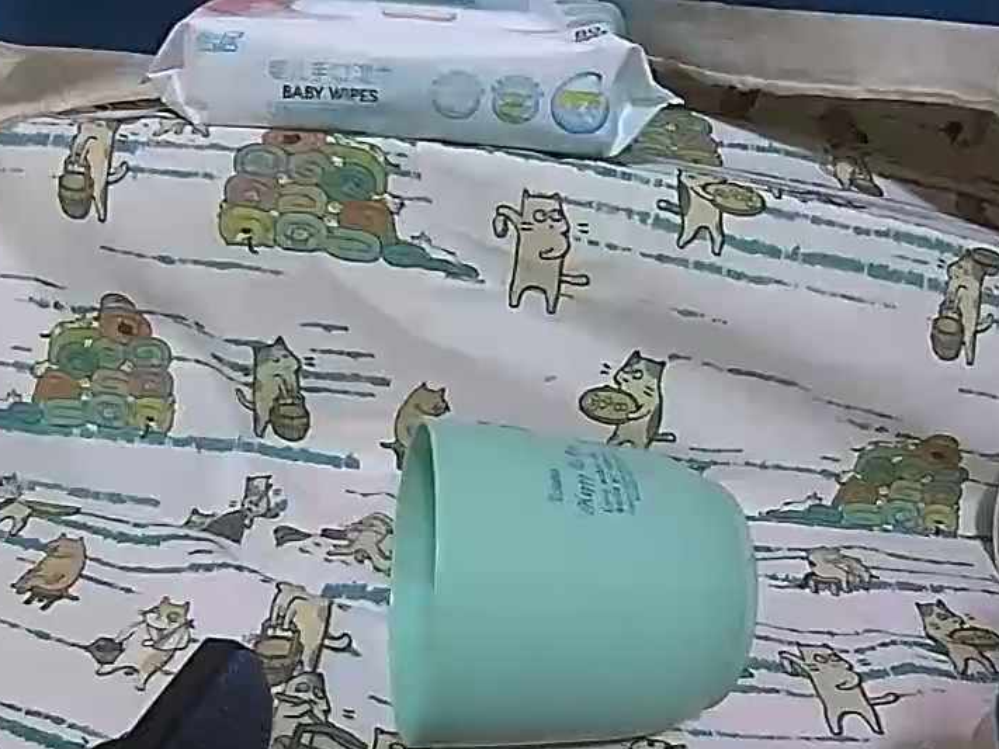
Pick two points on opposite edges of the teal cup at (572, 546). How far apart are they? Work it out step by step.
Actual size ≈ 8.2 cm
Edges: (572, 440), (572, 742)
Apparent size = 742 − 440 = 302 px
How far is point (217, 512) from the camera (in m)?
0.34
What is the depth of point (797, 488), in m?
0.42
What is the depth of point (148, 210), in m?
0.31
